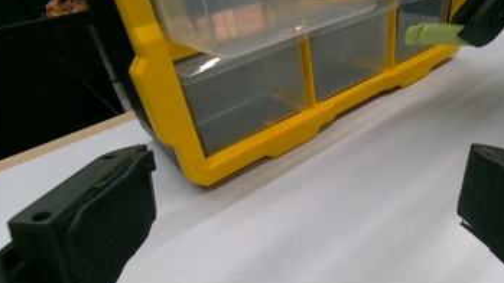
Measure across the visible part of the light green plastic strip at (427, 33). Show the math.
Real size: about 3.9 cm
Edges: (406, 33), (457, 34)
Size in the image = sqrt((457 - 406)^2 + (34 - 33)^2) = 51 px
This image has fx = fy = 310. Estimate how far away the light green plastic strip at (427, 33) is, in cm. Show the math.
Distance from the camera = focal length * real size / size in the image = 310 * 3.9 / 51 = 23.7 cm
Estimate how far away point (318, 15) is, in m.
0.198
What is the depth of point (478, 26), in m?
0.226
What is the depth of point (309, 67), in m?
0.286
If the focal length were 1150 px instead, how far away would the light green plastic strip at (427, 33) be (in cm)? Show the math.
Distance from the camera = focal length * real size / size in the image = 1150 * 3.9 / 51 = 87.9 cm
